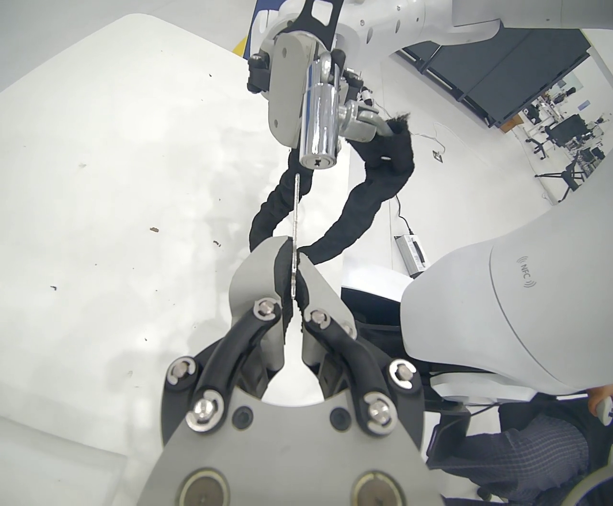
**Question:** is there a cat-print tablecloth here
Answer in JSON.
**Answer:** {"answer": false}

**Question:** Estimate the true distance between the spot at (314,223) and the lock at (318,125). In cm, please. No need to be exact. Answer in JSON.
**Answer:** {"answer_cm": 30}

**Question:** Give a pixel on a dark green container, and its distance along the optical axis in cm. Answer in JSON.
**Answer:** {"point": null, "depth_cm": null}

